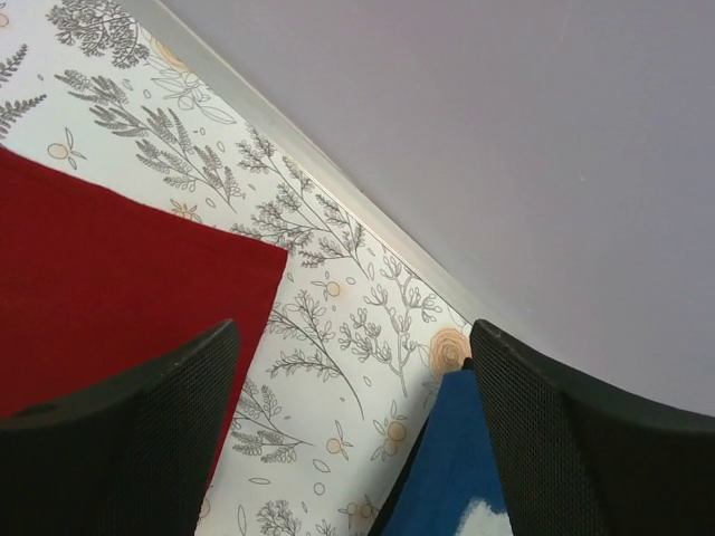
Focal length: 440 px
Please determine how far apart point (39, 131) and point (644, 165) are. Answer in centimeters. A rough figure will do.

29 centimeters.

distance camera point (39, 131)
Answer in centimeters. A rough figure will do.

21 centimeters.

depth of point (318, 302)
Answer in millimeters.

261 millimeters.

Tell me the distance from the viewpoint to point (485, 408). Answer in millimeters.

132 millimeters.

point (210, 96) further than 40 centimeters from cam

No.

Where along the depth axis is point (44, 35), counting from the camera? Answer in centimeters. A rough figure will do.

23 centimeters.

